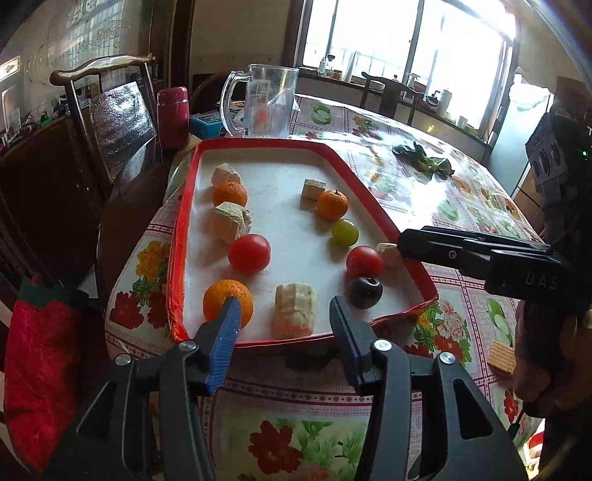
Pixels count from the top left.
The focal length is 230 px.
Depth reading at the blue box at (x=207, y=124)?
Around 0.360m.
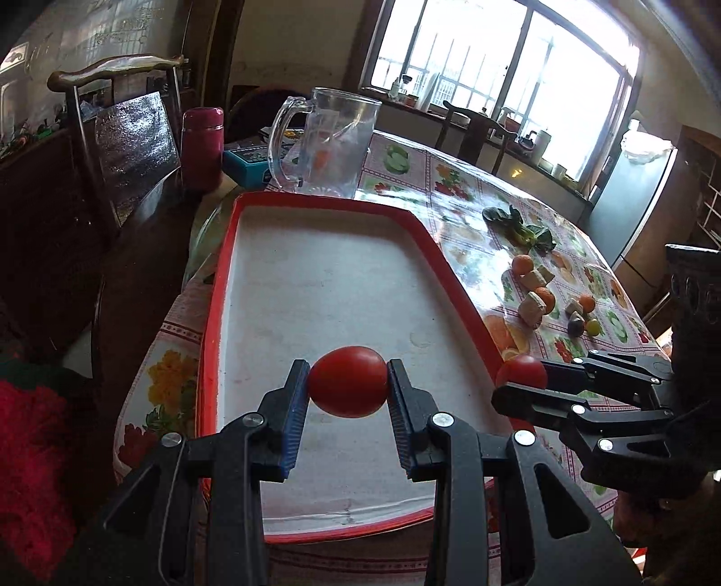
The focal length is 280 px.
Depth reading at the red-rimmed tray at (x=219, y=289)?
Around 0.183m.
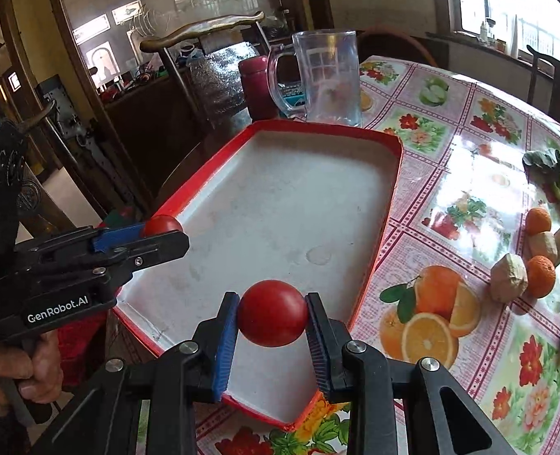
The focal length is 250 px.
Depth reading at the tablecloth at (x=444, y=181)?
Around 0.243m.
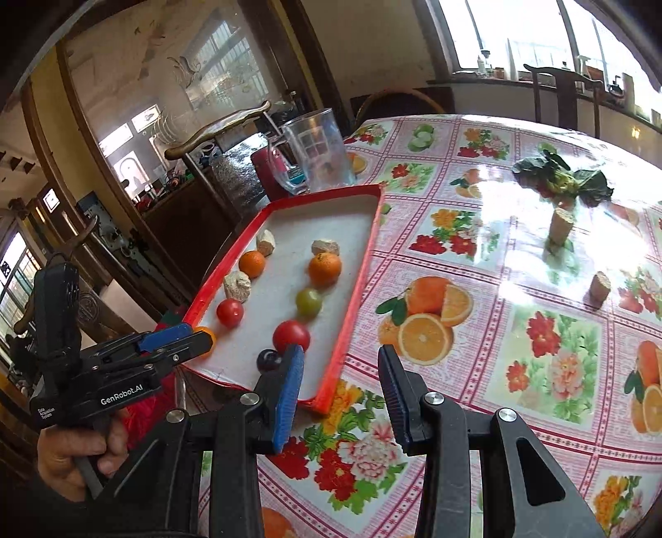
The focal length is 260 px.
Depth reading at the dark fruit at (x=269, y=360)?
Around 0.198m.
